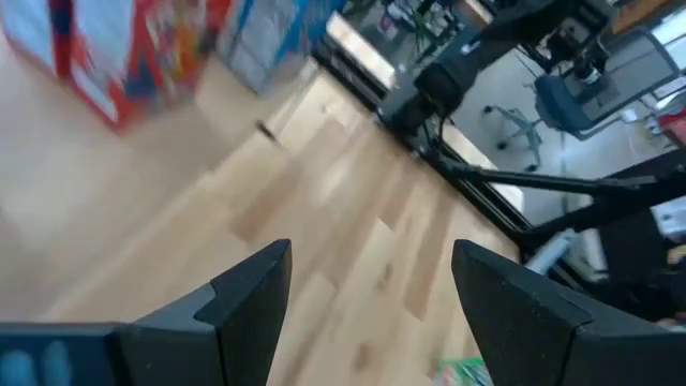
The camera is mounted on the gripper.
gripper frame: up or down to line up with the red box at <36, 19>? up
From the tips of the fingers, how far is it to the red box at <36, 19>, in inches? 9.6
